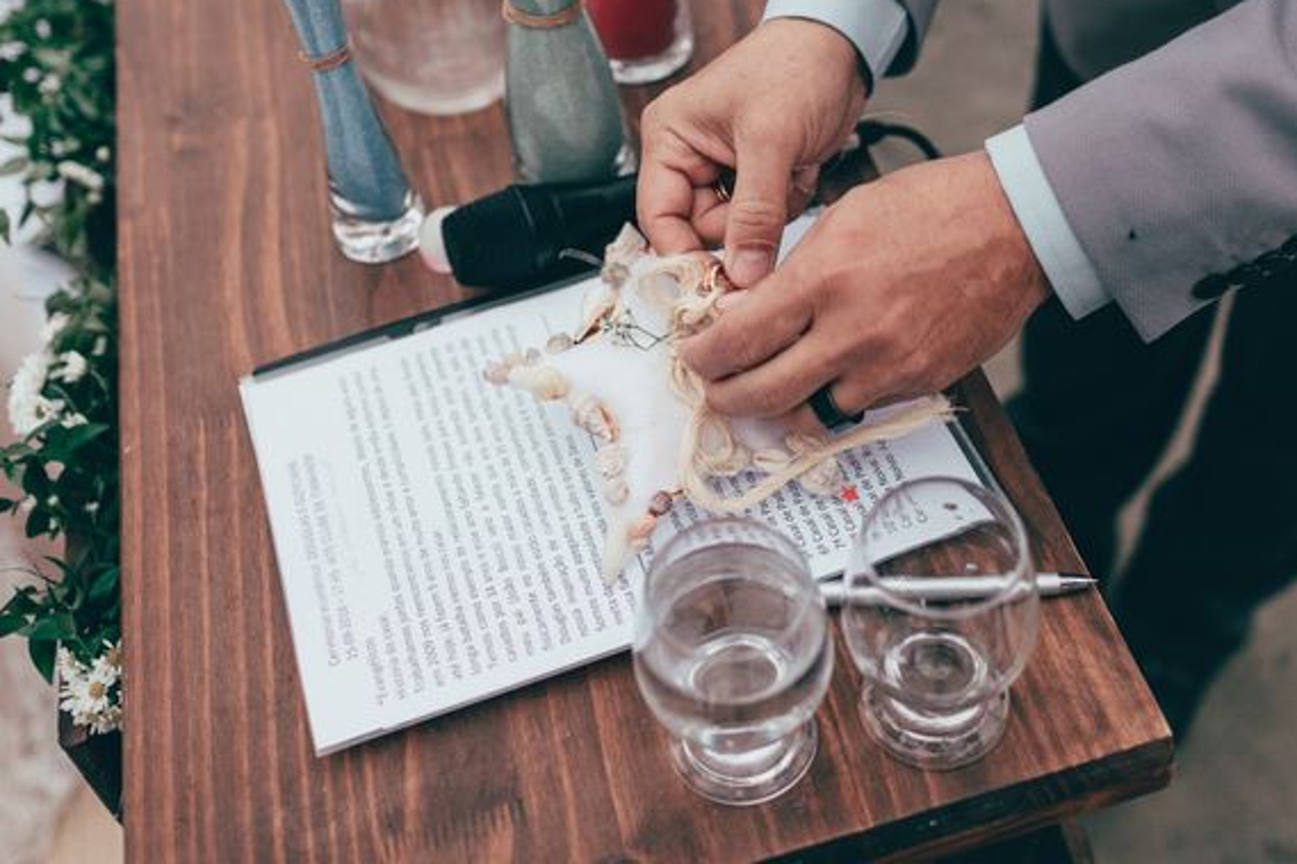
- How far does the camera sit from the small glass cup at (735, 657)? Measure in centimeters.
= 73.4
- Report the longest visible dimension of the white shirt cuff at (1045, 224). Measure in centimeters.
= 8.1
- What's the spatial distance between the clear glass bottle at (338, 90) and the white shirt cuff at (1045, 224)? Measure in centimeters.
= 33.2
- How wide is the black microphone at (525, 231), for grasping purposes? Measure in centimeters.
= 4.5
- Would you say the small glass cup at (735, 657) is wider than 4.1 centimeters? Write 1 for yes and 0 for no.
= 1
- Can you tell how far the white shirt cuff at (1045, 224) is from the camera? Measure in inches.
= 31.5
